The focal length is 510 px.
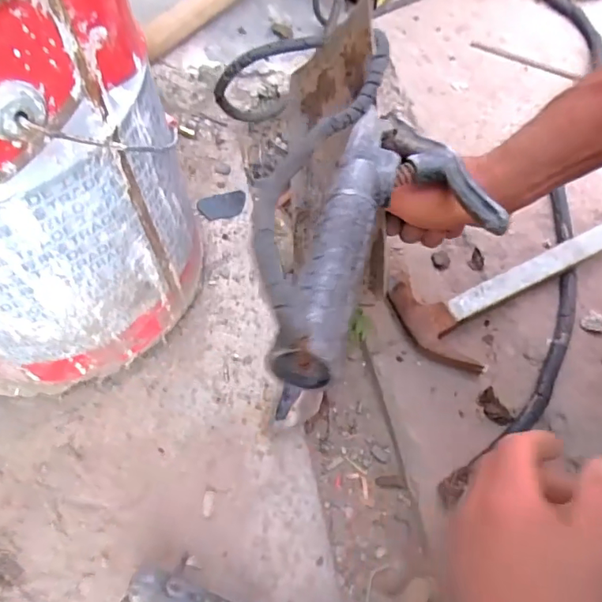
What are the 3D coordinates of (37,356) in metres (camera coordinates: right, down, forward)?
(-0.223, 0.047, 0.432)

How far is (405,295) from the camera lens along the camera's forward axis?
555mm

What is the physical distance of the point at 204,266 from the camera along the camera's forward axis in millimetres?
555

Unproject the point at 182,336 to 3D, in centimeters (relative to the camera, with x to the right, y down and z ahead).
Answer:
(-12.5, 3.8, 54.2)

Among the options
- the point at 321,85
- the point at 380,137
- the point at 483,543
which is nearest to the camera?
the point at 483,543

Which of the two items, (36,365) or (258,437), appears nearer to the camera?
(36,365)

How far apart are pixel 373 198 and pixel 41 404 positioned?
378 millimetres

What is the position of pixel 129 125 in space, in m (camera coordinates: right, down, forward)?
(-0.114, -0.117, 0.341)

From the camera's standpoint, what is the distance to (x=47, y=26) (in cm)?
25.7

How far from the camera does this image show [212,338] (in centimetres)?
54.1

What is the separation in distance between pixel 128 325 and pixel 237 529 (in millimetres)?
206

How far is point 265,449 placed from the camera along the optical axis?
491 millimetres

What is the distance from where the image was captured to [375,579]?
463 millimetres

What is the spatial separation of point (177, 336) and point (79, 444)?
0.138 meters

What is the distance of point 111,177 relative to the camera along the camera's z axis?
34.2cm

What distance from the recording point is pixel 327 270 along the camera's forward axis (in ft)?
0.923

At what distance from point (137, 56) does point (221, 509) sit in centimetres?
37.3

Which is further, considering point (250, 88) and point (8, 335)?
point (250, 88)

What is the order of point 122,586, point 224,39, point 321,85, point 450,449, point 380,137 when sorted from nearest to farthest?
point 380,137 → point 122,586 → point 450,449 → point 321,85 → point 224,39

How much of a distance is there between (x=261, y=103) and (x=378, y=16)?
0.784 feet

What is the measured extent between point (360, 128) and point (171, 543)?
0.385 m

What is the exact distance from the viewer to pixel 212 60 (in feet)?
2.178

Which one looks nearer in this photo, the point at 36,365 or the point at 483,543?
the point at 483,543
